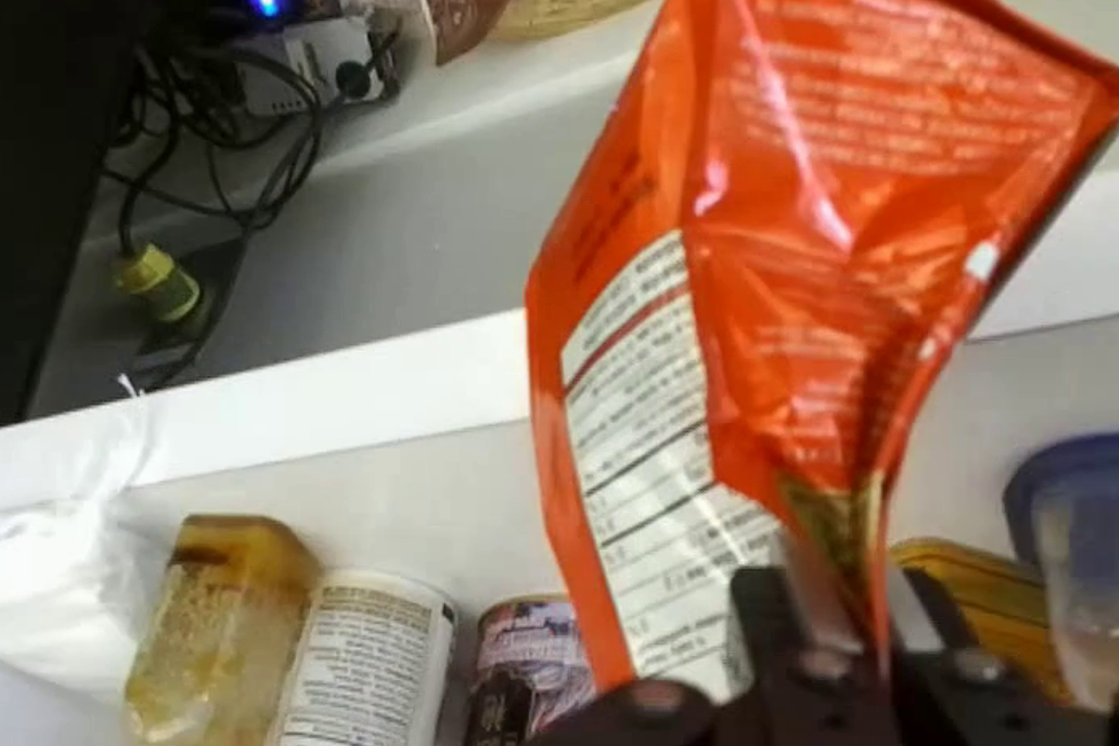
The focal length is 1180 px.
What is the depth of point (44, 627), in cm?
41.7
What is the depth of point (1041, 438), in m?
0.284
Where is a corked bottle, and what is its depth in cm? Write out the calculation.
Location: (222, 663)
Endpoints: (127, 678), (271, 726)
Span in the image = sqrt((271 - 127)^2 + (726 - 678)^2) = 152 px
Real span ≈ 4.8 cm
Distance = focal length * real span / span in the image = 1180 * 4.8 / 152 = 37.3 cm
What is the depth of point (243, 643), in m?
0.384
